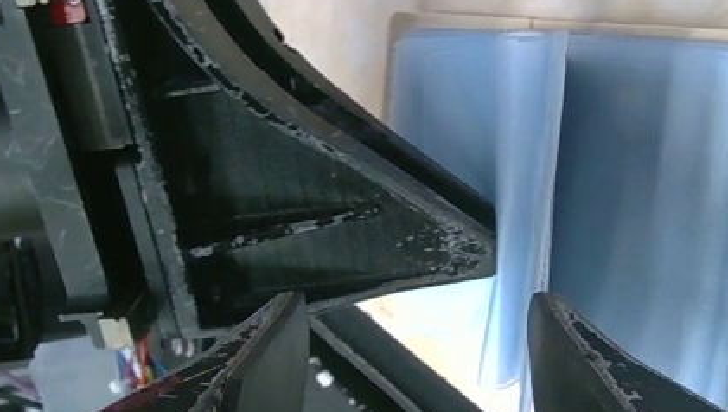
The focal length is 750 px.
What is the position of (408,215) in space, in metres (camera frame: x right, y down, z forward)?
(0.012, 0.002, 0.192)

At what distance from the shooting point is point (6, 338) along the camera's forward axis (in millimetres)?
396

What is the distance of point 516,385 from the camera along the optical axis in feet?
0.719

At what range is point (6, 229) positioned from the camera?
0.194 meters

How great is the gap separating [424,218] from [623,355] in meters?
0.093

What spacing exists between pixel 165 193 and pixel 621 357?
0.114 meters

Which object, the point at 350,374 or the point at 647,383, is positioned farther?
the point at 350,374

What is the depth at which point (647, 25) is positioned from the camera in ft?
0.562

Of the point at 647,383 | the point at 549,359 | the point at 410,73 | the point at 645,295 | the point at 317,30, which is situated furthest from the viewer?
the point at 317,30

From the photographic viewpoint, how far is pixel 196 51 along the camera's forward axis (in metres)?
0.167

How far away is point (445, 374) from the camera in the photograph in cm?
24.8

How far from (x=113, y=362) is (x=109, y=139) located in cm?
40.2

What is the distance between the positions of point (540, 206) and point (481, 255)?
0.067ft

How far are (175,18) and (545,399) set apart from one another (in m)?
0.109

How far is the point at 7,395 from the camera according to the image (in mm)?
745

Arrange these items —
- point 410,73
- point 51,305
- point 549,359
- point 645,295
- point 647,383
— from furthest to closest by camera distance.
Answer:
point 51,305 > point 410,73 > point 645,295 > point 549,359 > point 647,383

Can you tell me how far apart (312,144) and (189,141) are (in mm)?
30

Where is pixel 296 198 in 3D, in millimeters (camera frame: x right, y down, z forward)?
(-16, -2, 191)

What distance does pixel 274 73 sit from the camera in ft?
0.657

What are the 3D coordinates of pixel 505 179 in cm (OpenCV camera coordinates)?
(3.8, -0.7, 19.9)

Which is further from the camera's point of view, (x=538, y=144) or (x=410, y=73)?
(x=410, y=73)

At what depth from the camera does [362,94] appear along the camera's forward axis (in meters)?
0.271

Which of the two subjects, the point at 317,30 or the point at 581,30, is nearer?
the point at 581,30
